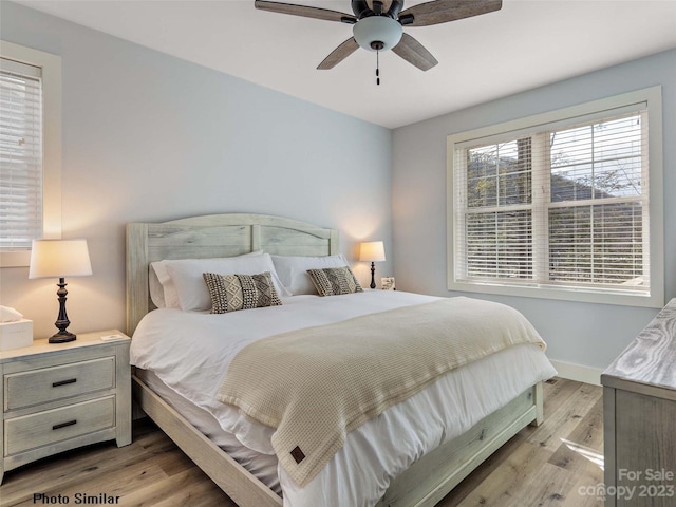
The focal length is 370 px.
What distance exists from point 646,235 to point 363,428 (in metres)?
2.96

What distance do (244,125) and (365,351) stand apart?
257 cm

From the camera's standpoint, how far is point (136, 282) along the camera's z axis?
8.57 feet

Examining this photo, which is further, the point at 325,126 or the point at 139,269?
the point at 325,126

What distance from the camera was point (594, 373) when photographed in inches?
123

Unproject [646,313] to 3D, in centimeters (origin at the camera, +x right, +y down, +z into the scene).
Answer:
(243, 47, 290)

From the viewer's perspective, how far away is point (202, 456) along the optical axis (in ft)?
5.59

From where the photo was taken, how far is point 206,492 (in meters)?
1.76

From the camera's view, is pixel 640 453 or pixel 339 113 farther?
pixel 339 113

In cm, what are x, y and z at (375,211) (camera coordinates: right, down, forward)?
(46, -51, 454)

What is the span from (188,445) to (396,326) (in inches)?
46.6

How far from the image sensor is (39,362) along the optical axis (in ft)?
6.33

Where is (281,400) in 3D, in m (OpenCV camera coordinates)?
(-0.20, 0.51, 1.28)

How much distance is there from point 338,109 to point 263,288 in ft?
7.70

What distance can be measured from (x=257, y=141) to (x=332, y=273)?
1403 mm

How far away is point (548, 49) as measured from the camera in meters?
2.73

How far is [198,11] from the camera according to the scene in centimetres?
231

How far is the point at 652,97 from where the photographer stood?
2846 millimetres

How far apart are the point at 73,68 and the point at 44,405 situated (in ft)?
6.89

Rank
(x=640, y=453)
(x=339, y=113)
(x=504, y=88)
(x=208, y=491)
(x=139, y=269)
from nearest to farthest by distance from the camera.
(x=640, y=453), (x=208, y=491), (x=139, y=269), (x=504, y=88), (x=339, y=113)

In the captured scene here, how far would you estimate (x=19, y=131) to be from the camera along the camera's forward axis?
2303 millimetres

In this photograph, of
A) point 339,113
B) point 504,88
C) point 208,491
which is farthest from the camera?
point 339,113

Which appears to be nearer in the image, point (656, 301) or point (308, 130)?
point (656, 301)
